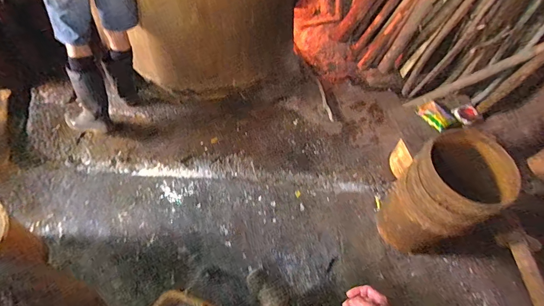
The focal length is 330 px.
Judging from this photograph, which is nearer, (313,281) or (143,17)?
(313,281)

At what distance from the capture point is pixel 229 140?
1807 millimetres

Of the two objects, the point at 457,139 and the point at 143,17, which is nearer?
the point at 457,139

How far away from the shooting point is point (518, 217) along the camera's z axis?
1.372m

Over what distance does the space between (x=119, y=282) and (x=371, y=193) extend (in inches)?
48.79

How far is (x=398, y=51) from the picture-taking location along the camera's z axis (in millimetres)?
1976

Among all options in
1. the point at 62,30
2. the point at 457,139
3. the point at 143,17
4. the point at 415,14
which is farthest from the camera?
the point at 415,14

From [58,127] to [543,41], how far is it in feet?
8.603

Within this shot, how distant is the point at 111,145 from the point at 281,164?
921mm

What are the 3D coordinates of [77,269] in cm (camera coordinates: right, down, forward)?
(-81.2, 48.7, 136.1)

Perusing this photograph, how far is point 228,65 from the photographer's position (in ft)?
6.025

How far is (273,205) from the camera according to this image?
1.576 m

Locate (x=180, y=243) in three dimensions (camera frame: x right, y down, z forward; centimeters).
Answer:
(-40.7, 40.3, 144.6)

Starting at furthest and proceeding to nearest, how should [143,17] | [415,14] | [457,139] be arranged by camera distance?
[415,14] → [143,17] → [457,139]

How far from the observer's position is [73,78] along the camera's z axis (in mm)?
1508

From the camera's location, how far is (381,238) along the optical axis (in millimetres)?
1532

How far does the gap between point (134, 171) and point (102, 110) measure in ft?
1.106

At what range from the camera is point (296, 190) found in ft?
5.322

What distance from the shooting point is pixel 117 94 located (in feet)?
5.732

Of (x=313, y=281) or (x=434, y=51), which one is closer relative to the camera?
(x=313, y=281)

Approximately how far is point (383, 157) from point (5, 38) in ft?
7.304

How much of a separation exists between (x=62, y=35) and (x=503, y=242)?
6.841ft

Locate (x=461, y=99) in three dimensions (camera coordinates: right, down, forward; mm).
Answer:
(958, -271, 1645)
